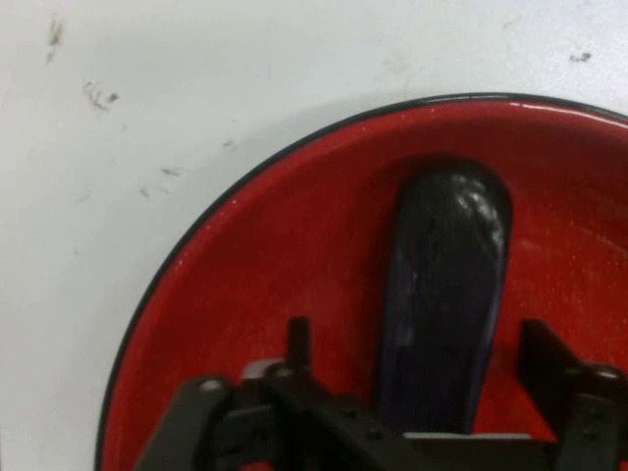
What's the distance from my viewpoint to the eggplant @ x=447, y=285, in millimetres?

Somewhere near 182mm.

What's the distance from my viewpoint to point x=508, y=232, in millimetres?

Somewhere near 184mm.

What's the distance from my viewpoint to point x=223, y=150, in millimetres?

Somewhere near 239mm.

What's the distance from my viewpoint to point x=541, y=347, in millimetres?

Somewhere near 168mm.

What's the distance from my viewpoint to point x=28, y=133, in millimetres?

Somewhere near 252mm.

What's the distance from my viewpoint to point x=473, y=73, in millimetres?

Somewhere near 229mm.

